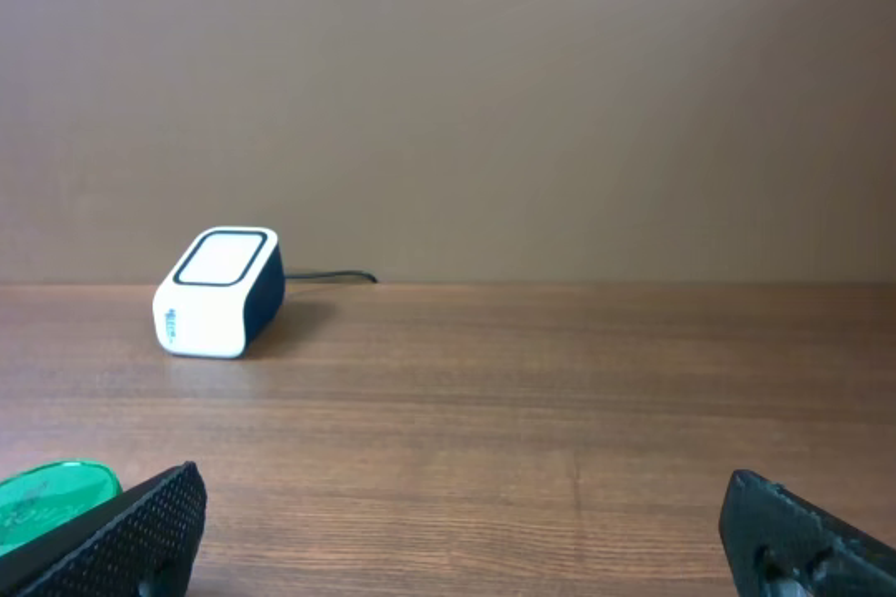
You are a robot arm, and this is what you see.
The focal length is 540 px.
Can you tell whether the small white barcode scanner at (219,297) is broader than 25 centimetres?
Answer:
no
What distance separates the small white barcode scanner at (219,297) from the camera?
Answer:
approx. 478 millimetres
